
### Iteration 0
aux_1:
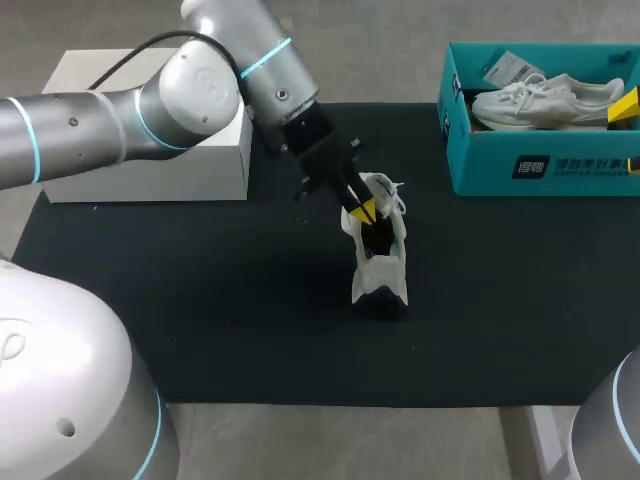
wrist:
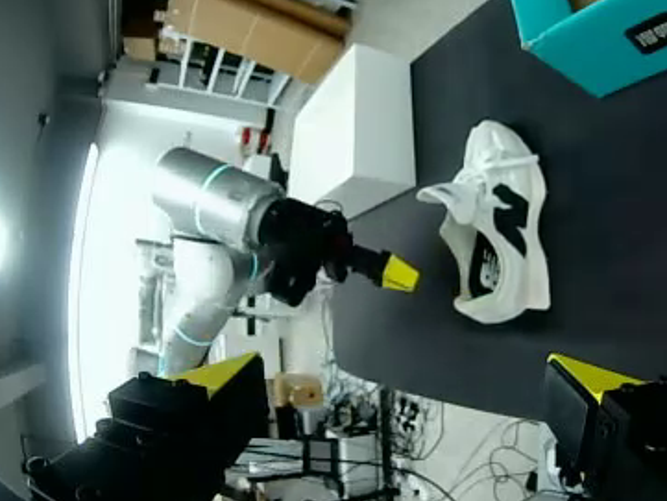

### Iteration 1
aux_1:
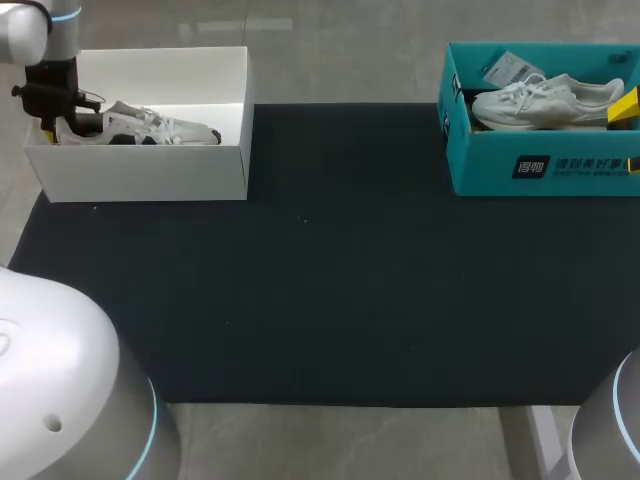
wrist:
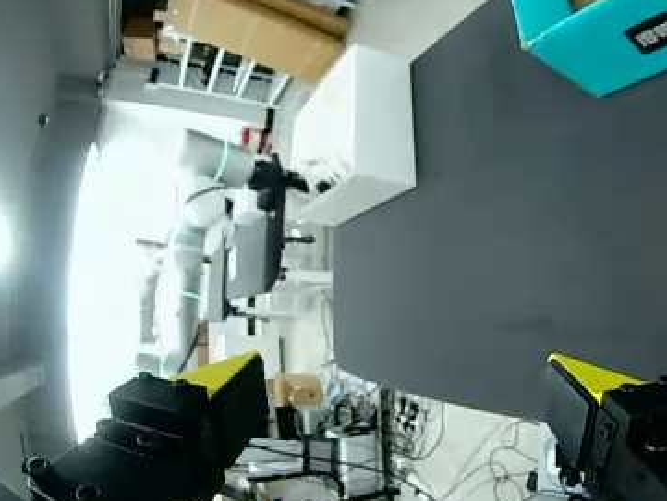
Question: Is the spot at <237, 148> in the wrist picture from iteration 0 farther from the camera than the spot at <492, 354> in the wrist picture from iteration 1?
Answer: yes

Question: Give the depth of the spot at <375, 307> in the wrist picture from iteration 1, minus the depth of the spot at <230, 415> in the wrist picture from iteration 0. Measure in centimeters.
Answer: 76 cm

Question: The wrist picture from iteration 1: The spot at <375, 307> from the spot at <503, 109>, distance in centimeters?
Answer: approximately 50 cm

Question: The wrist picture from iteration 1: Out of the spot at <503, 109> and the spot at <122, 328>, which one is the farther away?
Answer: the spot at <122, 328>

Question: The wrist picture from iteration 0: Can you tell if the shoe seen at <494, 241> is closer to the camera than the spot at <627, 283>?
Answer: no

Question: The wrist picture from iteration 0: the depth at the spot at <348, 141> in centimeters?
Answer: approximately 71 cm

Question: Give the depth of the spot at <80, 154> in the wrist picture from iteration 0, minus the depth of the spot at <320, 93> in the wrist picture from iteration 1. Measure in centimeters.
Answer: 318 cm

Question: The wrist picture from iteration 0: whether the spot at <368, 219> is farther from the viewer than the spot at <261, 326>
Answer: no

